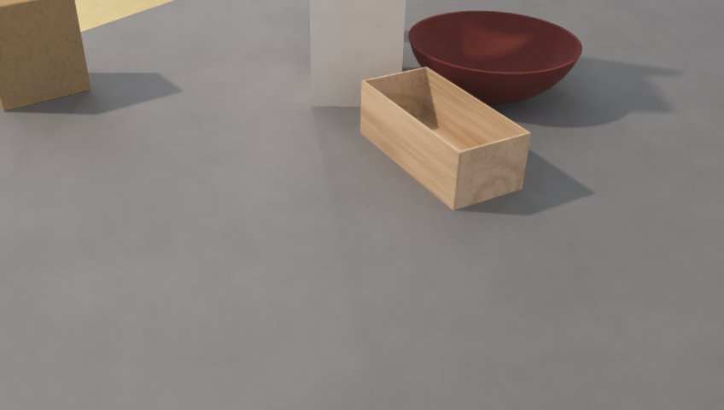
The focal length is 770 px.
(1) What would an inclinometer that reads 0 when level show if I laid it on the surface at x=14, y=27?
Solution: roughly 90°
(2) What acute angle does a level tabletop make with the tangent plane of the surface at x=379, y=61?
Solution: roughly 90°
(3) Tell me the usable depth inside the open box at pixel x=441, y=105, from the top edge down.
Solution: roughly 44 mm
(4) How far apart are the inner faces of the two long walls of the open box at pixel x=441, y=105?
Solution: roughly 57 mm
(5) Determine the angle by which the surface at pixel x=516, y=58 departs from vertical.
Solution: roughly 49°
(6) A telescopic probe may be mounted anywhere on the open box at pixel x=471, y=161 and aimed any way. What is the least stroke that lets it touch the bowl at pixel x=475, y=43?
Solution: roughly 14 mm
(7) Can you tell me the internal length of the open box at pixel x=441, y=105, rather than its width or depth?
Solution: roughly 126 mm
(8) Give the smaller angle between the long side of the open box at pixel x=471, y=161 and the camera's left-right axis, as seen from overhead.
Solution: roughly 60°
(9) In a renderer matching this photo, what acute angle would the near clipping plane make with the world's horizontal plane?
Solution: roughly 57°
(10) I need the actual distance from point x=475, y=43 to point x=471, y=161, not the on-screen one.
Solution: roughly 261 mm
